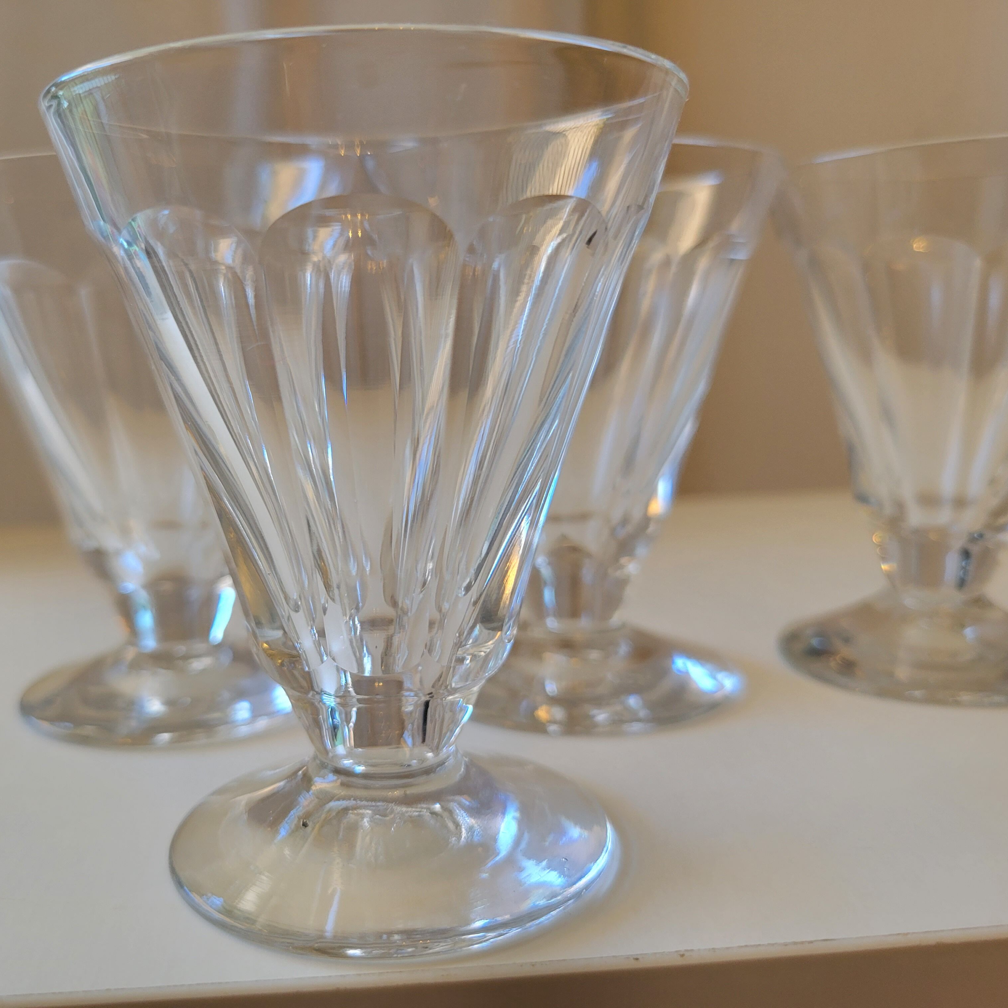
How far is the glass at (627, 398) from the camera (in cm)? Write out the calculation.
Edges: (778, 155), (575, 733)
Physical span ≈ 12.0 cm
Apparent span = √((778 - 575)² + (733 - 155)²) = 613 px
Focal length ≈ 1010 px
Depth = focal length · physical span / apparent span = 1010 · 12.0 / 613 = 19.8 cm
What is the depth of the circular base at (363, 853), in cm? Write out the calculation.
Edges: (169, 864), (612, 848)
Physical span ≈ 6.4 cm
Apparent span = √((612 - 169)² + (864 - 848)²) = 443 px
Depth = focal length · physical span / apparent span = 1010 · 6.4 / 443 = 14.6 cm
